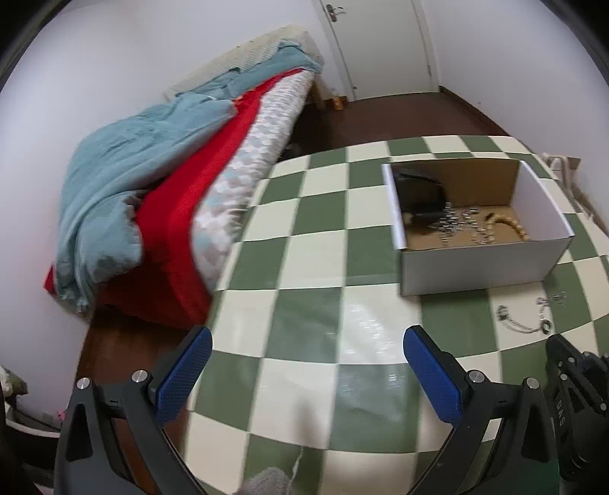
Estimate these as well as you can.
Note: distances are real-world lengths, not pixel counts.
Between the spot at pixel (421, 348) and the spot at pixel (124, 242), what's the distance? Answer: 46.9cm.
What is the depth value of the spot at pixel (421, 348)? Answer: 8.7cm.
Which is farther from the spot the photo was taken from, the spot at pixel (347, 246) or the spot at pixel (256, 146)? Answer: The spot at pixel (256, 146).
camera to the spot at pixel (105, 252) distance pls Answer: 32.4cm.
